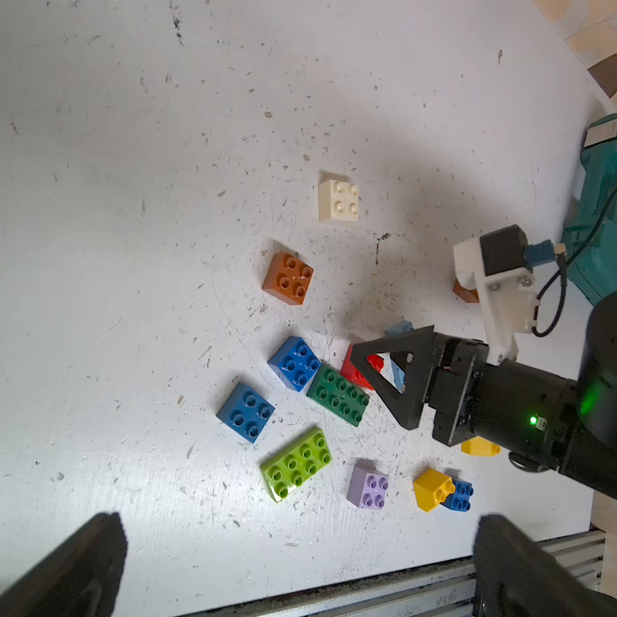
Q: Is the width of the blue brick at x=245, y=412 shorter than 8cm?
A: yes
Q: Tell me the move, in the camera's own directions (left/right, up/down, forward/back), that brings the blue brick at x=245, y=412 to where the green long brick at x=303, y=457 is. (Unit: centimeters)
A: right by 4.6cm / down by 4.4cm / forward by 3.2cm
